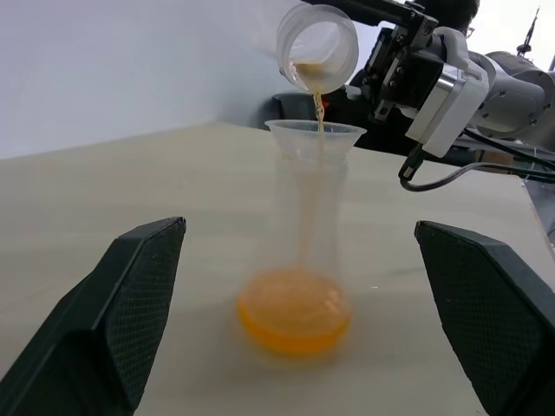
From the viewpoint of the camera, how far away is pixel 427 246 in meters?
0.10

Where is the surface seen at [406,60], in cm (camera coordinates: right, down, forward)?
(7.6, -8.8, 20.0)

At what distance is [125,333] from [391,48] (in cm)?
21.6

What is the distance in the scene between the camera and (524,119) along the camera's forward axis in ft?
0.89

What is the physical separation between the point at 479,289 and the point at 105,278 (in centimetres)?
7.6

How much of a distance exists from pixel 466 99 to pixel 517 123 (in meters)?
0.12

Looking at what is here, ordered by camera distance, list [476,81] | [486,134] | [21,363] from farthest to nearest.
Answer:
[486,134]
[476,81]
[21,363]

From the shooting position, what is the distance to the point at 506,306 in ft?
0.21

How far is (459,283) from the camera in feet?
0.26

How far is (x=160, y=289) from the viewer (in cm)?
8.1

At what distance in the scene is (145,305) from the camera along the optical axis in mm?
71

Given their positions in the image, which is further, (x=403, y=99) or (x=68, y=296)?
(x=403, y=99)

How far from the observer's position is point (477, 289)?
0.237 feet

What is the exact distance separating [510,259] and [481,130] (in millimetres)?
262

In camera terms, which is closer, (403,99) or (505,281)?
(505,281)

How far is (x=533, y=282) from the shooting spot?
2.55 inches

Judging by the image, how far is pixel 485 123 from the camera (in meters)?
0.27

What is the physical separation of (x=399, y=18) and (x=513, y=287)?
0.19m

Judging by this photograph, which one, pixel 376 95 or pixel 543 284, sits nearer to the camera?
pixel 543 284

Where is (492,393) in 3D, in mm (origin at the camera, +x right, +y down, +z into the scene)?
(43, 37, 67)

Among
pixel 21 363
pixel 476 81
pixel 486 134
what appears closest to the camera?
pixel 21 363

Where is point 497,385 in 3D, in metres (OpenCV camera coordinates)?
(0.043, 0.035, 0.066)

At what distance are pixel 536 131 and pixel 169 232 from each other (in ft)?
1.02
